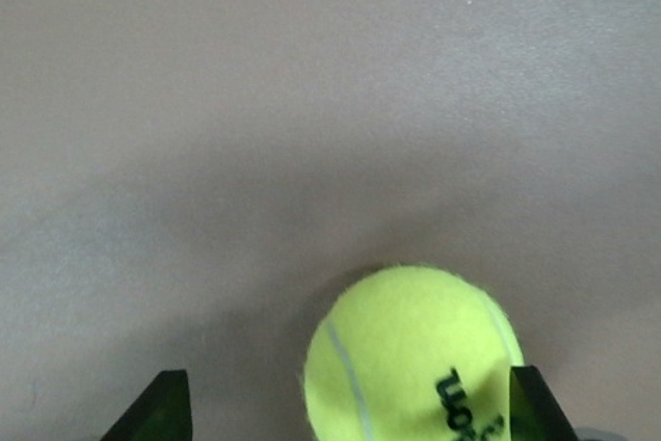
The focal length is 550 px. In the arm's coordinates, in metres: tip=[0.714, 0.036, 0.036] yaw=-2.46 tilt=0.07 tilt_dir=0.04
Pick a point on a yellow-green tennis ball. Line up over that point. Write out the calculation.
Yellow-green tennis ball: at (413, 354)
Where the gripper would land: (350, 379)
Gap right in the picture ≈ 0.019 m
Gap up in the picture ≈ 0.015 m
Picture right, in the arm's axes = (cos(yaw), sin(yaw)) = (cos(-2.46), sin(-2.46)) = (-0.777, -0.630)
Picture up, in the arm's axes = (-sin(yaw), cos(yaw)) = (0.630, -0.777)
Move = gap right · picture right + gap up · picture up = 0.019 · (-0.777, -0.630) + 0.015 · (0.630, -0.777) = (-0.005, -0.024) m
Target = tip + move = (0.714, 0.036) + (-0.005, -0.024) = (0.709, 0.012) m
Length of the move = √((-0.005)² + (-0.024)²) = 0.025 m
Lined up before moving (within 0.02 m)? 0.025 ≥ 0.02, so no
